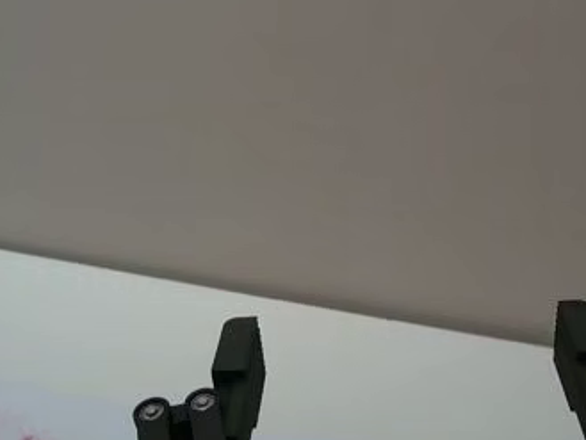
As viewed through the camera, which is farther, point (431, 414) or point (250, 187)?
point (250, 187)

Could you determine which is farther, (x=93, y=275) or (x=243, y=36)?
(x=93, y=275)

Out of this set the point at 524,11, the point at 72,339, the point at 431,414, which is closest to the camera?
the point at 524,11

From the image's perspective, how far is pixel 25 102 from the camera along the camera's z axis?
1.559ft

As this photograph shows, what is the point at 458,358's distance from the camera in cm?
41.0

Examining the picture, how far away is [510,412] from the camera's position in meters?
0.38

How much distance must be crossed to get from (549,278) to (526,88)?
4.77 inches

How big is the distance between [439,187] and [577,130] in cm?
8.6

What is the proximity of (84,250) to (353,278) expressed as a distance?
19.4 cm

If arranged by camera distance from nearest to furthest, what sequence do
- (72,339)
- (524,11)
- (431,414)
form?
(524,11), (431,414), (72,339)

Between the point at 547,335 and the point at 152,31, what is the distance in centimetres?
30.2

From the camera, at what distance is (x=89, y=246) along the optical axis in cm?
51.4

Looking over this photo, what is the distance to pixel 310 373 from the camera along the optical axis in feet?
1.34

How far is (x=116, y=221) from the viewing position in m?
0.50

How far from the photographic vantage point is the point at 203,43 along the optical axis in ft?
1.35

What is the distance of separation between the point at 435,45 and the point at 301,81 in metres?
0.08

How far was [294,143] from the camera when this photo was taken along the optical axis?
0.42 m

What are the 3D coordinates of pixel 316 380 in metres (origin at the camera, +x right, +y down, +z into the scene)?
(0.014, 0.089, 0.406)

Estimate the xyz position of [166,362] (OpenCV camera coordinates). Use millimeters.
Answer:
(-70, 80, 424)

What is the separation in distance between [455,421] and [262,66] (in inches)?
8.80

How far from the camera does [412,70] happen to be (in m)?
0.37

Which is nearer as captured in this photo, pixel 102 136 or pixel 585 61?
pixel 585 61

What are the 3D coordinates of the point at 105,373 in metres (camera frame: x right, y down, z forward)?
(-0.103, 0.084, 0.419)
